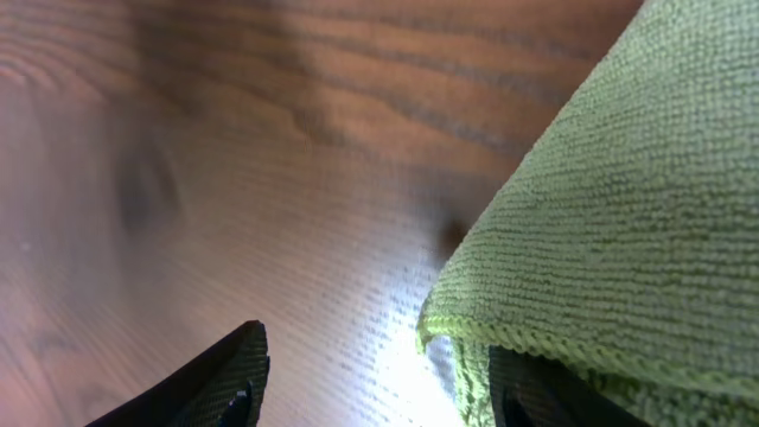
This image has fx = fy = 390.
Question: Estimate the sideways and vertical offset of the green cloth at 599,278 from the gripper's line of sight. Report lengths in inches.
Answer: right by 1.8 in; up by 1.1 in

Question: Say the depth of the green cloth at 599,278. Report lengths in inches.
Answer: 3.0 in

